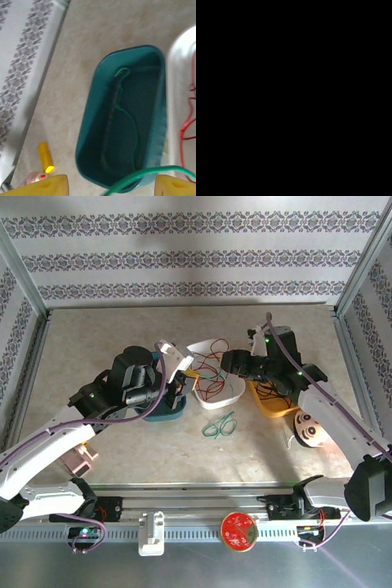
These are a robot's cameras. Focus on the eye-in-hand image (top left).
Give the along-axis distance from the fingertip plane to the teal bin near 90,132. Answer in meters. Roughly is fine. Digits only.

0.28

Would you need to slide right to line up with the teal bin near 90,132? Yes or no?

No.

